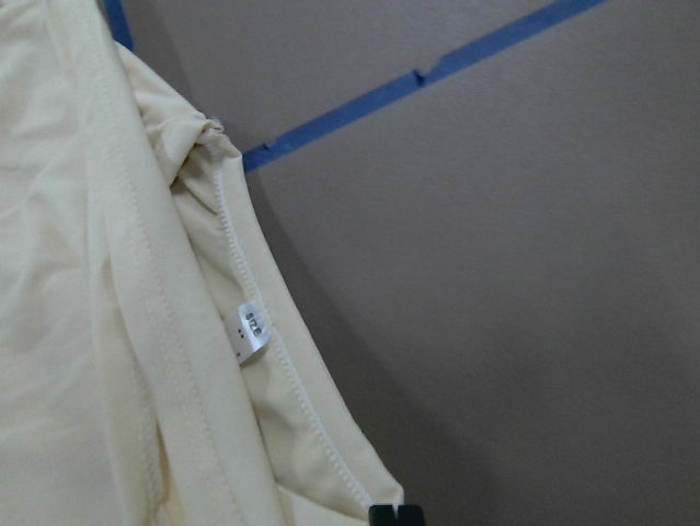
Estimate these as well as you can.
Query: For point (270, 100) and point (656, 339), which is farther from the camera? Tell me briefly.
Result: Point (270, 100) is the more distant one.
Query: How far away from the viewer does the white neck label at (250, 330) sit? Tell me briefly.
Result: Its depth is about 19.6 cm.
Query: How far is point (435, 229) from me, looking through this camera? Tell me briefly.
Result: The camera is 20.8 cm from point (435, 229).
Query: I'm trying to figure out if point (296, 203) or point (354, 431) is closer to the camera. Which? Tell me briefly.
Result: Point (354, 431) is closer.
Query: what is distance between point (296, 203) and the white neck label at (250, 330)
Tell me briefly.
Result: Roughly 6.2 cm.
